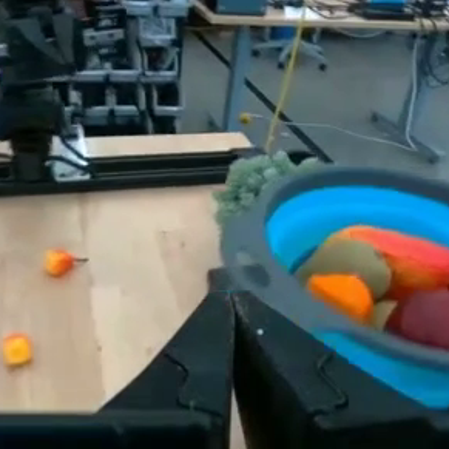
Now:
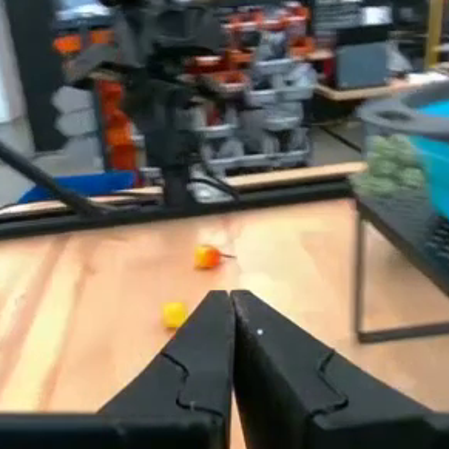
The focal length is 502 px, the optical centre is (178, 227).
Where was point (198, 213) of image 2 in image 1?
[53, 191]
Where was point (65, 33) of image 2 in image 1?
out of view
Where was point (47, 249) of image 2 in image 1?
out of view
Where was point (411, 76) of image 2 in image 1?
[286, 8]
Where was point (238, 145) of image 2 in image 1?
[107, 56]
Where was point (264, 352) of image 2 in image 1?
on the gripper
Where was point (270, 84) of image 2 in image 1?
out of view
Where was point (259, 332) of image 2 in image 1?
on the gripper
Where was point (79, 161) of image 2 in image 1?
out of view
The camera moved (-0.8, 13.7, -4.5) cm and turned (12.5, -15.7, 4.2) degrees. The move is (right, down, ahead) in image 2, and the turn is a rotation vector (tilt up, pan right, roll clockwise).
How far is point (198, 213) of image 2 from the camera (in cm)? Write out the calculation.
Same point in image 1: (53, 191)
Lens distortion: small
Without the rotation = (53, 191) rotated by (-12.5, 15.7, -4.2) degrees = (195, 305)
Shift in y = 305 − 213 = 92 px
Pixels from centre = 305 − 227 = 78 px
Depth = (focal length × move down − pixels from centre × move ahead) / shift = (502 × 13.7 − 78 × (-4.5)) / 92 = (6877.4 − (-351)) / 92 = 7228.4 / 92 = 78.6 cm
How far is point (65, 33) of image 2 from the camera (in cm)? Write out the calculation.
Same point in image 1: out of view, so can't triangulate
Depth ≈ 285.5 cm
